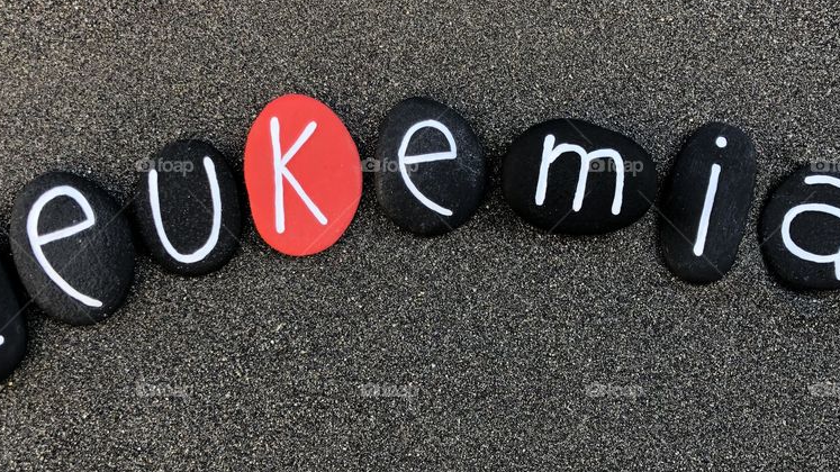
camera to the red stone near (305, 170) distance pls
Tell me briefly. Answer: Depth: 243 mm.
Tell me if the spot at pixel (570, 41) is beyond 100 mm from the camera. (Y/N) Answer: Y
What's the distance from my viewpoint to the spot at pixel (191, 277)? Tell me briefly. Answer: It's 245 mm away.
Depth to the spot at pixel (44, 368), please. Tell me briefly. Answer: It's roughly 243 mm from the lens.
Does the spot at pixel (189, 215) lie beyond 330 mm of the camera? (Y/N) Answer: N
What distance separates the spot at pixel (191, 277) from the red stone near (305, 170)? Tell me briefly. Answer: My estimate is 49 mm.
